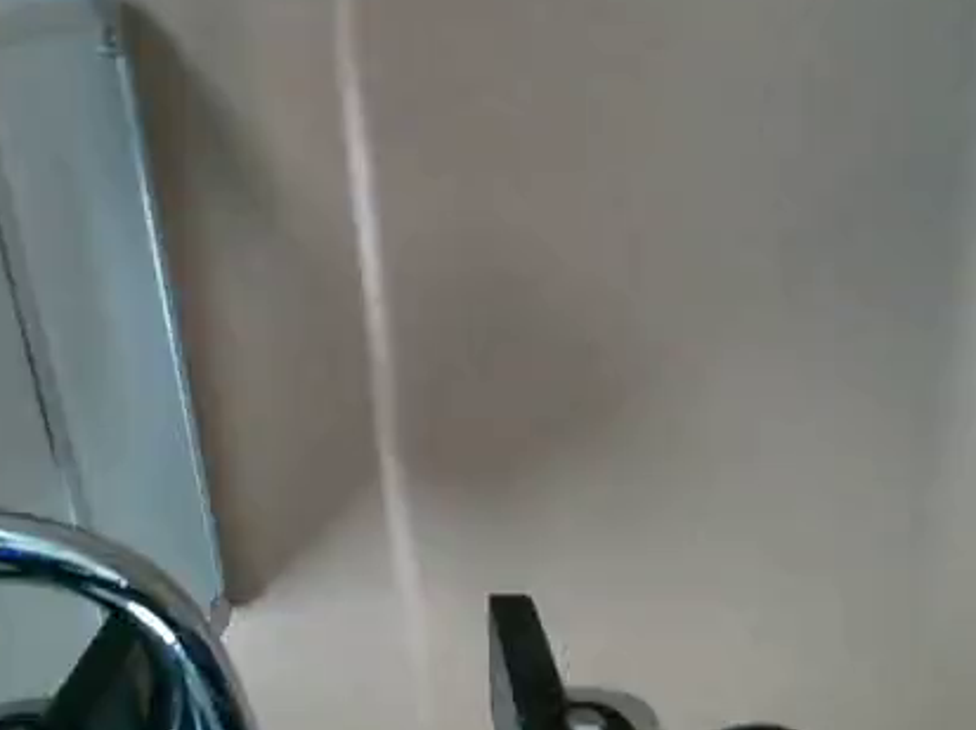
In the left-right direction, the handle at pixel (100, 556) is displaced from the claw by 0.03 m left.
